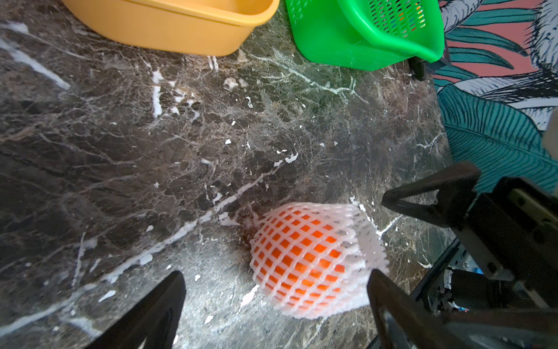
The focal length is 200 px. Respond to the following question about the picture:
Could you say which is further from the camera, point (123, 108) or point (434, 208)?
point (434, 208)

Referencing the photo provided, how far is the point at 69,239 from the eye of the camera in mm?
126

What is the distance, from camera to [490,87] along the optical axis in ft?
1.670

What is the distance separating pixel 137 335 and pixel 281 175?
0.565ft

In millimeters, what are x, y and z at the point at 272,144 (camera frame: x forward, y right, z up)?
(222, -1, 27)

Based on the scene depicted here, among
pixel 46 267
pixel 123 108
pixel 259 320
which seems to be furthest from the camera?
pixel 259 320

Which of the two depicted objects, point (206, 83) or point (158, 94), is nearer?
point (158, 94)

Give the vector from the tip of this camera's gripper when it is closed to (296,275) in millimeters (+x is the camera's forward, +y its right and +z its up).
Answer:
(38, 15, -17)

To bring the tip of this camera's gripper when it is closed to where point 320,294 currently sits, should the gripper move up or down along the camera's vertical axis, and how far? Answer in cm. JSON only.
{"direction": "down", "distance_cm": 2.7}

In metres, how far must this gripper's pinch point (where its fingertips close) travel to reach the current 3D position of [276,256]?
0.050

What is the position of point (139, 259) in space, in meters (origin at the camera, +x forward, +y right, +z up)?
(0.144, -0.099, -0.062)

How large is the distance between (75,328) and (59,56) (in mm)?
170

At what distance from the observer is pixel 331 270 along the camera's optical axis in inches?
4.98

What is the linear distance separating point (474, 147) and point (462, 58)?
234mm

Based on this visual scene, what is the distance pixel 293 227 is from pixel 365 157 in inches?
8.67

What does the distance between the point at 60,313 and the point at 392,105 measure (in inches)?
19.75

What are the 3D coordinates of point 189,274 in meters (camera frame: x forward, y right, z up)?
(0.160, -0.069, -0.080)

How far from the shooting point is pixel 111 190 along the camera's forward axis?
141 mm

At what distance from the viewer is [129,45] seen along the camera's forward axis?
0.159 metres

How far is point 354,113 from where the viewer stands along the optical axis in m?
0.317

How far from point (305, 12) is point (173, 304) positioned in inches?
10.82

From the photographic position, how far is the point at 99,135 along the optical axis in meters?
0.141

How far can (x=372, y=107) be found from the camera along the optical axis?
348 millimetres

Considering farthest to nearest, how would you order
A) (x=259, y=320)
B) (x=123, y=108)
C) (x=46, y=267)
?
(x=259, y=320) → (x=123, y=108) → (x=46, y=267)

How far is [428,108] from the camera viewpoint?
491mm

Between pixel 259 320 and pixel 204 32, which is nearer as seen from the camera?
pixel 204 32

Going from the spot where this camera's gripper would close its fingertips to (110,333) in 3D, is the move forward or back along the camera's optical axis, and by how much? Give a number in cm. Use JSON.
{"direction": "back", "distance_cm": 3.4}
